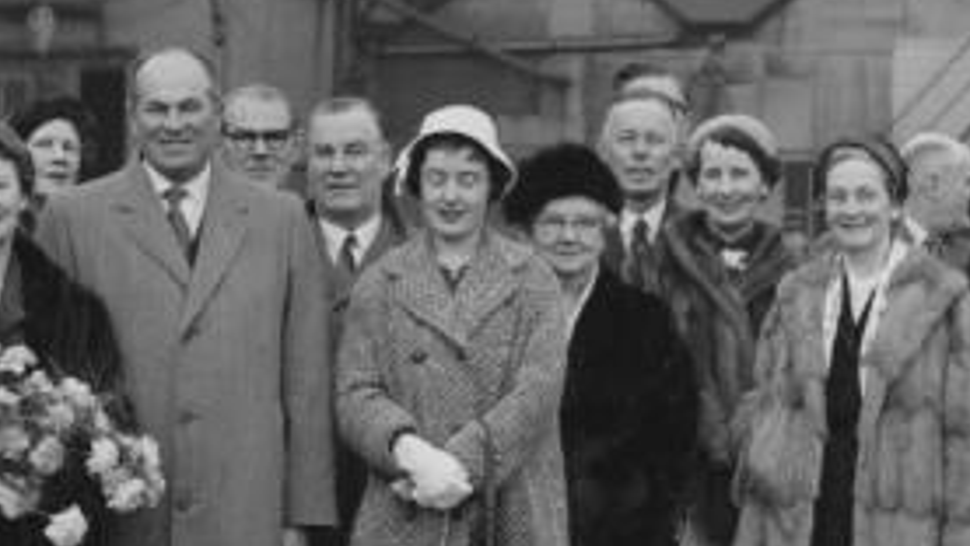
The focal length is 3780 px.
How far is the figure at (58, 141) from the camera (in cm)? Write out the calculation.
Opposite edges: (43, 99), (71, 188)
True size ≈ 26.4 cm
Size in the image = √((71 - 43)² + (188 - 99)²) = 93 px
Depth = focal length · true size / size in the image = 3780 · 26.4 / 93 = 1073.0 cm
